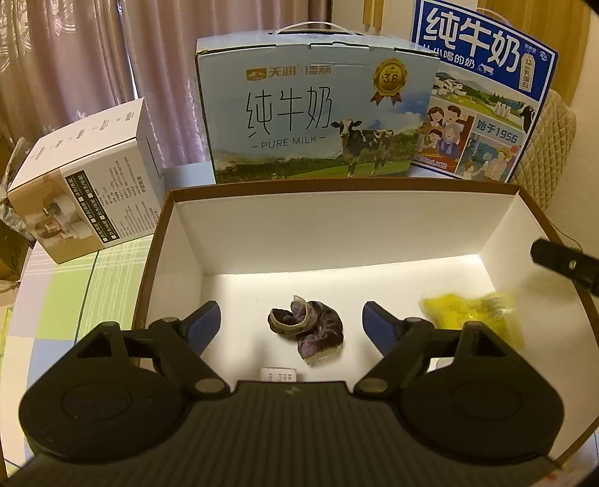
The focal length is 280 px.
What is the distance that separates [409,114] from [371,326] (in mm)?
292

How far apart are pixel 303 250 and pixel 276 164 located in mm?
108

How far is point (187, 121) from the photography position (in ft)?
3.57

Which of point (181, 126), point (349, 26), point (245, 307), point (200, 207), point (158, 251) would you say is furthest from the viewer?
point (181, 126)

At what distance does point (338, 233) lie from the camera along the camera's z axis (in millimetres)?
252

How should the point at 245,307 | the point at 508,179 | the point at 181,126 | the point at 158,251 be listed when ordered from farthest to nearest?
the point at 181,126, the point at 508,179, the point at 245,307, the point at 158,251

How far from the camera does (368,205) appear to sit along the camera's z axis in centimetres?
22.9

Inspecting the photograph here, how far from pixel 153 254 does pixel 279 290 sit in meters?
0.14

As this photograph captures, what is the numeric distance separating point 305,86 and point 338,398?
0.27 m

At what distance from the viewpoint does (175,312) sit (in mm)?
188

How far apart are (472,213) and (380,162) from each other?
5.88 inches

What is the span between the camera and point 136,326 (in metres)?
0.13

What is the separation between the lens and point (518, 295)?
0.23 m

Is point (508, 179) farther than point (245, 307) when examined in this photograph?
Yes

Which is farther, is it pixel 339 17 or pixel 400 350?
pixel 339 17

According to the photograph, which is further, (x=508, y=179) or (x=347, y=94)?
(x=508, y=179)

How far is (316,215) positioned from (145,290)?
0.14 m

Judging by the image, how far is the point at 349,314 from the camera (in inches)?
10.29

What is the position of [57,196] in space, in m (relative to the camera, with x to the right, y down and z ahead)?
(-0.258, -0.047, 0.219)

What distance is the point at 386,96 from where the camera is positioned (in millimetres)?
280

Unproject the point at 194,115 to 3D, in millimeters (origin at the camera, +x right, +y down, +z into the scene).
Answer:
(-431, -536, 1076)

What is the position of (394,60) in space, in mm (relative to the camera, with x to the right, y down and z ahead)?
(109, -194, 244)

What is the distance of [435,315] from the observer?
24.4 cm
